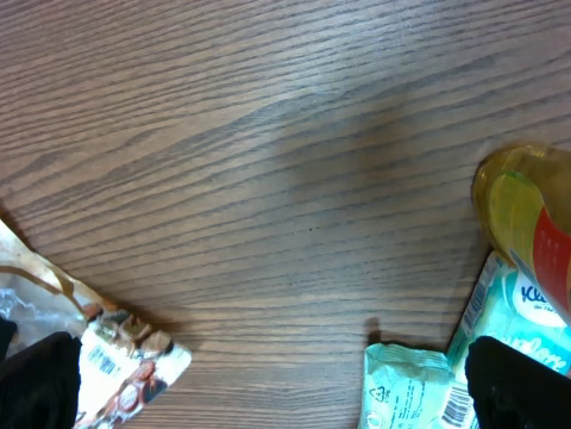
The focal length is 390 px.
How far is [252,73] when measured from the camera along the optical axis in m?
0.210

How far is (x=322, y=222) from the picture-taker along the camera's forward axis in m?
0.229

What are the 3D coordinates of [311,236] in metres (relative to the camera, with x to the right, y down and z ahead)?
(0.015, 0.013, 0.233)

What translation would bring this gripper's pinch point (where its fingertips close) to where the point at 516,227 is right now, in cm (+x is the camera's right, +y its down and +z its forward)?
(9.1, -3.0, 5.5)

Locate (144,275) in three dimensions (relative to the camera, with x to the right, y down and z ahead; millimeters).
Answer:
(-97, 42, 265)

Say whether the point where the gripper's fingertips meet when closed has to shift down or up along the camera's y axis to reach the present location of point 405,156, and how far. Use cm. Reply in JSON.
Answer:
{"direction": "up", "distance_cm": 6.6}

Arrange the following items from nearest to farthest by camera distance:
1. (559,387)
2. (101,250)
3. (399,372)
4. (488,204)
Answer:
1. (559,387)
2. (488,204)
3. (399,372)
4. (101,250)

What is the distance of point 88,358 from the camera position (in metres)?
0.261

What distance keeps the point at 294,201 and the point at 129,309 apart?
14.9 centimetres

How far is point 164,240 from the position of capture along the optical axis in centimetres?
25.3

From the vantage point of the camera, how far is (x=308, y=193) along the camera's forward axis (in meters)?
0.225

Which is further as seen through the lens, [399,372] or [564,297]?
[399,372]

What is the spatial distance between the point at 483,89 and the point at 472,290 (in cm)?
11.1

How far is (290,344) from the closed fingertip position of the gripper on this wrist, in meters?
0.174

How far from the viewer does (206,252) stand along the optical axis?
0.250m

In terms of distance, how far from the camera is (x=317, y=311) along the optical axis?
248 millimetres

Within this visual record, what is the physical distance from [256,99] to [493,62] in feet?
0.396

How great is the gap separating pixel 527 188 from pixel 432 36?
0.294ft

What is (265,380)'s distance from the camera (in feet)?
0.899

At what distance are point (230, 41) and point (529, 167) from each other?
0.158m

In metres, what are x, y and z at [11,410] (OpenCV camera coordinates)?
(-0.051, 0.037, 0.071)

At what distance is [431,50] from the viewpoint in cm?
19.0

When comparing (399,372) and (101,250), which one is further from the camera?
(101,250)

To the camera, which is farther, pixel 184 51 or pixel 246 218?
pixel 246 218

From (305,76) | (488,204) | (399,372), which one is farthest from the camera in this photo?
(399,372)

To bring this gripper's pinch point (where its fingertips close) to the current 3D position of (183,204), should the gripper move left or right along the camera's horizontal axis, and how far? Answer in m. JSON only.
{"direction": "left", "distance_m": 0.063}

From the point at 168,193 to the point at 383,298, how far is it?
14.9cm
